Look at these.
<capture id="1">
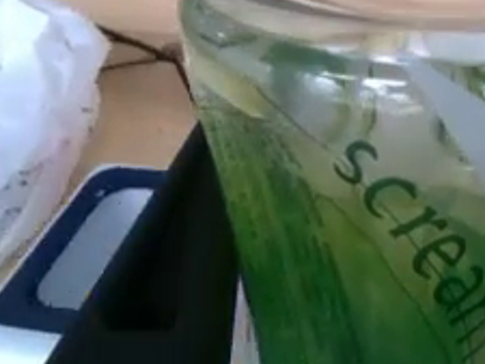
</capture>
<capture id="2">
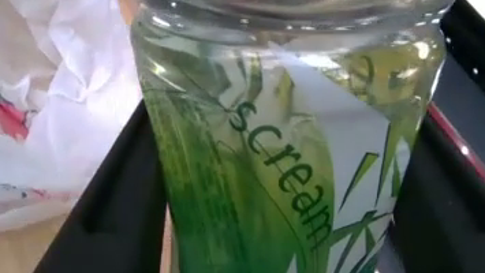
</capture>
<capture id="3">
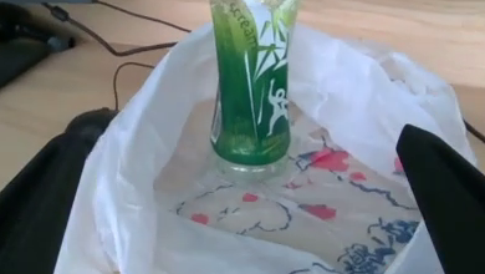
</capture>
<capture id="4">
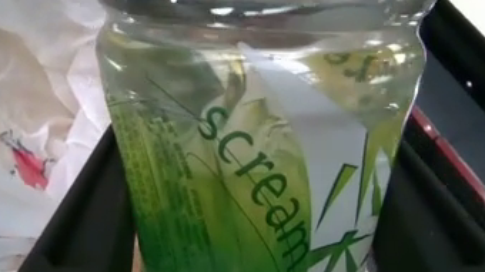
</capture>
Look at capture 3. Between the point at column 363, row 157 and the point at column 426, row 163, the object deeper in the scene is the point at column 363, row 157.
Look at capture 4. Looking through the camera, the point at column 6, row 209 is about 23.4 centimetres away.
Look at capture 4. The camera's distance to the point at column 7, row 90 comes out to 39.1 centimetres.
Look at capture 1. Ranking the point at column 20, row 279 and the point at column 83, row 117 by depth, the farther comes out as the point at column 83, row 117.
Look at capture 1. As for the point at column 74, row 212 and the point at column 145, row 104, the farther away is the point at column 145, row 104.
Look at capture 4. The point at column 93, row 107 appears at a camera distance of 41.9 centimetres.
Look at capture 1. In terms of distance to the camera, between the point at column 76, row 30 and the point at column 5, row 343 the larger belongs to the point at column 76, row 30.
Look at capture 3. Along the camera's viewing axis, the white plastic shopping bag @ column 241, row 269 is 25.4 centimetres out.
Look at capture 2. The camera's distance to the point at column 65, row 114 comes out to 38.0 centimetres.
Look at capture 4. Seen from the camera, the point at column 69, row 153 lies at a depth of 38.5 centimetres.
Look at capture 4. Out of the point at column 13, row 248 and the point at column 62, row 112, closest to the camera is the point at column 13, row 248.
